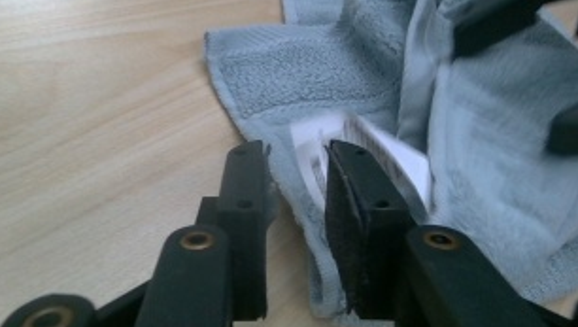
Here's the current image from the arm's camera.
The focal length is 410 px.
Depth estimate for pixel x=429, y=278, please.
64 mm
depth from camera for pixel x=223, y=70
183 mm
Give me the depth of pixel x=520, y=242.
128 mm
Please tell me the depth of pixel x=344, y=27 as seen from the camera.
212 mm
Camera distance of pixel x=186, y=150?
156 mm
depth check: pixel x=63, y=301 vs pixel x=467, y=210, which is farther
pixel x=467, y=210
